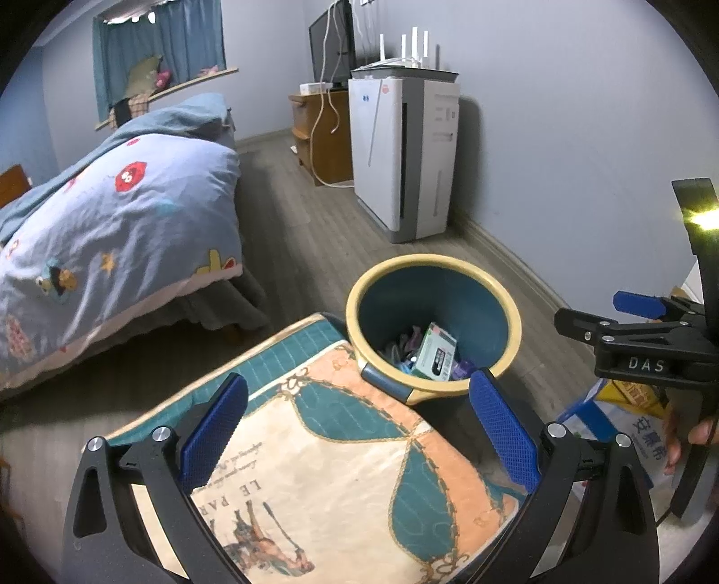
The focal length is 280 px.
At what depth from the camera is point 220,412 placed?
0.260ft

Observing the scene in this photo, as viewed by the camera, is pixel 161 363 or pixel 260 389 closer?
pixel 260 389

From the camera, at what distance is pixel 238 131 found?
2.332m

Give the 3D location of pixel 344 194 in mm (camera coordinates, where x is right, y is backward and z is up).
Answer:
(-73, -1276, 497)

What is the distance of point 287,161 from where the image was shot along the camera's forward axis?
175.7 cm

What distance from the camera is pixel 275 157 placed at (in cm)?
189.2

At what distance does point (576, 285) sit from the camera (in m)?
0.570

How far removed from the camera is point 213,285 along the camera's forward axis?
0.506 meters

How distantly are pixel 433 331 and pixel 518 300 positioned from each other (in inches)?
15.67

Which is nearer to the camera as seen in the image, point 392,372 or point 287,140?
point 392,372

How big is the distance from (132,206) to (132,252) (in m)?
0.081

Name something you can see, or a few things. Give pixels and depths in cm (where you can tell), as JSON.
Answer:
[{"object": "air purifier", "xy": [404, 157], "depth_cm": 74.1}, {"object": "cushion", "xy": [342, 467], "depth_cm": 26.7}, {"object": "bed quilt", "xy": [117, 225]}]

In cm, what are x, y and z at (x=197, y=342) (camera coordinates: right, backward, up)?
(-45.6, -67.4, -12.9)

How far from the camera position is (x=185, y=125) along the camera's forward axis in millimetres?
465

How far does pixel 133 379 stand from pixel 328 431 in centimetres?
68.8

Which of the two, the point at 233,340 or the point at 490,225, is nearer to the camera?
the point at 233,340

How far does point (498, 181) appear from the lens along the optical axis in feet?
2.398

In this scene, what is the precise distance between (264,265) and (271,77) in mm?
2465
